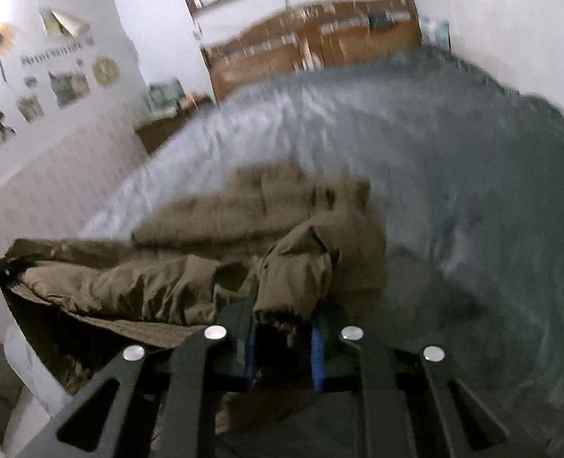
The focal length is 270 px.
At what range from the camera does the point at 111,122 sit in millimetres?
1811

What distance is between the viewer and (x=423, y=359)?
0.06 meters

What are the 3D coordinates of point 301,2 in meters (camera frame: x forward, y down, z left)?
(1.555, -1.740, -0.152)

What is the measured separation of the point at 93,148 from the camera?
1658mm

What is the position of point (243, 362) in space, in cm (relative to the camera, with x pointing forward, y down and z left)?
(6.9, 3.7, 1.1)

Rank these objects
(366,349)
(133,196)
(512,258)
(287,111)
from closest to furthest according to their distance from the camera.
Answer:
(366,349) < (512,258) < (133,196) < (287,111)

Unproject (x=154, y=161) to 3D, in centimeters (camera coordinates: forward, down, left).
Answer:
(120.9, -32.6, 63.0)

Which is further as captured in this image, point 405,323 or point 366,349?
point 405,323

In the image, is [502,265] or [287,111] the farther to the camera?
[287,111]

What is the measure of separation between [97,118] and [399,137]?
2.15 m

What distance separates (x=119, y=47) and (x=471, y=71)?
9.085ft

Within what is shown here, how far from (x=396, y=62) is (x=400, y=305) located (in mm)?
1687

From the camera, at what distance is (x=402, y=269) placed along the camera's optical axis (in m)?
0.36

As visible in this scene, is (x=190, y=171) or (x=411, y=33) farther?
(x=411, y=33)

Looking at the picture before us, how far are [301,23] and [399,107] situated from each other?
1404 mm

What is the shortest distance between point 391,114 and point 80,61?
2295 millimetres

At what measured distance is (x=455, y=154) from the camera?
0.55 m

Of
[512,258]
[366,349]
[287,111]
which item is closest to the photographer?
[366,349]

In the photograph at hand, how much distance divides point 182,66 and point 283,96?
1.30 metres

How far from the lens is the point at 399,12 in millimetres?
1420

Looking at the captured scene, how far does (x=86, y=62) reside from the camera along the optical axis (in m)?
1.47

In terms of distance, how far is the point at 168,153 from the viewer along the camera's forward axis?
4.096 feet

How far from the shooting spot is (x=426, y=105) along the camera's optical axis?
2.679ft
